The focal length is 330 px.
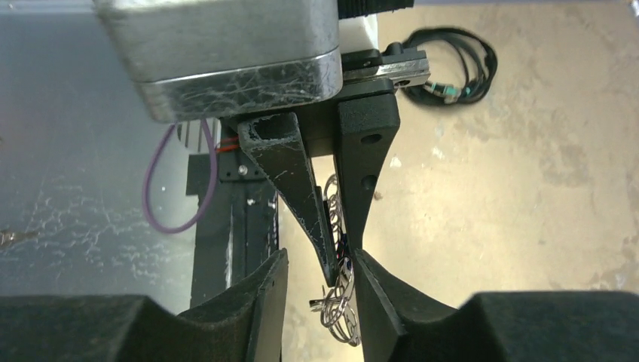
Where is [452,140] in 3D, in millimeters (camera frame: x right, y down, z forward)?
(202, -71, 519)

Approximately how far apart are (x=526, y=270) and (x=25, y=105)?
0.793 metres

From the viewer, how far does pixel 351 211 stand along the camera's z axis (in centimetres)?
16.1

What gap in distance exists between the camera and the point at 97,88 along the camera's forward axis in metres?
0.531

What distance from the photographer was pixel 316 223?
161 mm

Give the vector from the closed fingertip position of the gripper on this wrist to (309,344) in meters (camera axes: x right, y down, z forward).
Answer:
(-0.018, 0.170, 0.255)

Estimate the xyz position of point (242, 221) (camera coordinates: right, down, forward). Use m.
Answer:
(-0.116, 0.050, 0.455)

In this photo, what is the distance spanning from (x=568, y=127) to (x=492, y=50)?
0.593 ft

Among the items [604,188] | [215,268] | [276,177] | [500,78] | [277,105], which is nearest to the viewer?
[277,105]

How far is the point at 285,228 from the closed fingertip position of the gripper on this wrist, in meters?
0.317

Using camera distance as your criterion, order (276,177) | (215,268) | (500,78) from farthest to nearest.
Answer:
1. (500,78)
2. (215,268)
3. (276,177)

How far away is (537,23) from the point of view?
625 mm

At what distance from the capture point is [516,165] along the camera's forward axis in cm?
50.5

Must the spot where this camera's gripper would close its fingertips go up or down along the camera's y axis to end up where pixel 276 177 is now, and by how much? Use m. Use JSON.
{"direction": "up", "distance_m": 0.029}

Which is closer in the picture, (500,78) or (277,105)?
(277,105)

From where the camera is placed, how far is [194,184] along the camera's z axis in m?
0.471

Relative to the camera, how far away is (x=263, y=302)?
0.078 metres

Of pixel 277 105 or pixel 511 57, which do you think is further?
pixel 511 57

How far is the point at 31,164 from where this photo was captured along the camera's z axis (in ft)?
1.559

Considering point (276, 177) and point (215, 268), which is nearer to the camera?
point (276, 177)

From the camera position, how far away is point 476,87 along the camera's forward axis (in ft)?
1.732

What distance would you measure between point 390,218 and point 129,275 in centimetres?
35.7

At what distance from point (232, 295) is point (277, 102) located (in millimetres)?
50

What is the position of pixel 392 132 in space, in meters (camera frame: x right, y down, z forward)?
(0.024, -0.019, 0.118)

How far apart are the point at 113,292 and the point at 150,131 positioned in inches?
9.34

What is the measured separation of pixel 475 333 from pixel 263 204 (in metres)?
0.445

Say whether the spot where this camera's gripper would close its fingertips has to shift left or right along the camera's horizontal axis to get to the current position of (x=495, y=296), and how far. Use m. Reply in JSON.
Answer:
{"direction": "right", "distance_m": 0.019}
